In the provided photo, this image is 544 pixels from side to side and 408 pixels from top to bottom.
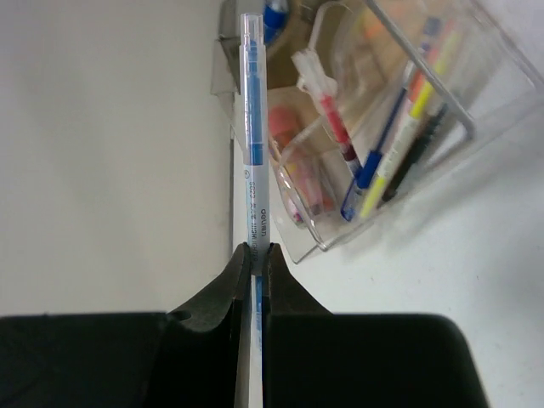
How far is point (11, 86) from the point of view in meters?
0.413

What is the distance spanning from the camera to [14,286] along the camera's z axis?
0.653 m

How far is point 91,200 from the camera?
591 mm

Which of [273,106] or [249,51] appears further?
[273,106]

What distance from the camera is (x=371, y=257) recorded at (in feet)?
1.038

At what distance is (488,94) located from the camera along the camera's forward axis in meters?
0.174

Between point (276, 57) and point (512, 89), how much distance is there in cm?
17.5

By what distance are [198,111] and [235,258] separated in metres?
0.487

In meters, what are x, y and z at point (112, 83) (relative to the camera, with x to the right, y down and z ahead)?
(-0.225, -0.171, 0.465)

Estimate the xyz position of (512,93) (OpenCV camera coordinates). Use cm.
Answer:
(11.8, -5.6, 16.4)

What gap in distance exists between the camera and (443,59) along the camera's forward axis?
0.179 meters

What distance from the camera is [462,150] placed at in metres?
0.197

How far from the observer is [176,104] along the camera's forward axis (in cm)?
53.2

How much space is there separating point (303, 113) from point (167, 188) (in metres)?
0.413

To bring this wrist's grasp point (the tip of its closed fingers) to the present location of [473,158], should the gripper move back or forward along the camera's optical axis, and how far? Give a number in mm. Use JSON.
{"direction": "forward", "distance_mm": 44}

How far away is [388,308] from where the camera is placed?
12.37 inches

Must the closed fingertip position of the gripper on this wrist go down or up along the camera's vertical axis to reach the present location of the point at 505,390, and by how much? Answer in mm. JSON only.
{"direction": "down", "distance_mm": 103}

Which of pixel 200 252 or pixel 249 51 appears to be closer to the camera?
pixel 249 51

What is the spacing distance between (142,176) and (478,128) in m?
0.548

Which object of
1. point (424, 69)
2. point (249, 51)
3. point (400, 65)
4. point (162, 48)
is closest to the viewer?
point (249, 51)

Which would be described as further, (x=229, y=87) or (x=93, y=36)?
(x=229, y=87)

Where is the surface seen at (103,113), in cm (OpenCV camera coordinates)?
(-25.1, -13.7, 49.0)

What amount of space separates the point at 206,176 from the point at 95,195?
203 millimetres

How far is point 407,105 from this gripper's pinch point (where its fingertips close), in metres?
0.125

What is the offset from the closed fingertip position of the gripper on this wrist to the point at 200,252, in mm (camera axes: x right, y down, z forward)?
(-184, 98, 718)

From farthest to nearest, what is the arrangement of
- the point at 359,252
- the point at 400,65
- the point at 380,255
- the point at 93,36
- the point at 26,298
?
the point at 26,298
the point at 93,36
the point at 359,252
the point at 380,255
the point at 400,65

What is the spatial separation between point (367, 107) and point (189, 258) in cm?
71.1
